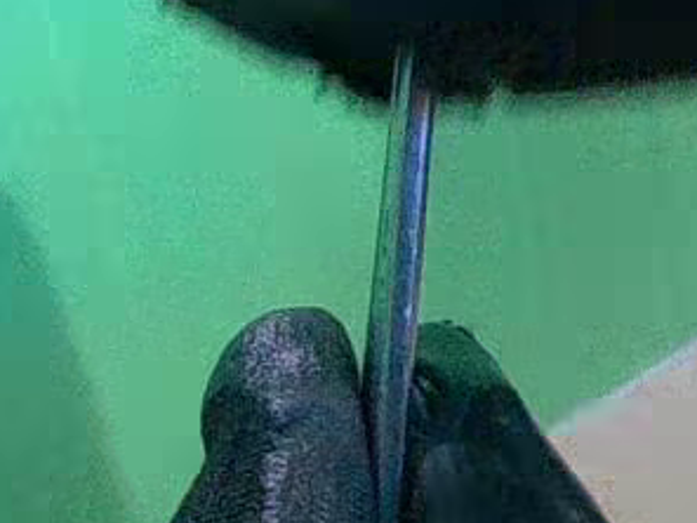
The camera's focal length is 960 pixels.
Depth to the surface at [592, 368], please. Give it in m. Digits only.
0.491
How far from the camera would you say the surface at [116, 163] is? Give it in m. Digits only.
0.319
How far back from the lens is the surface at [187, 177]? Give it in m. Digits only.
0.335
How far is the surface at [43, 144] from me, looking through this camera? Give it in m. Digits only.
0.304
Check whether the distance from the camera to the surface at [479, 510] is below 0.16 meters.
yep
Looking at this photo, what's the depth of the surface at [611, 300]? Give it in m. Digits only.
0.489
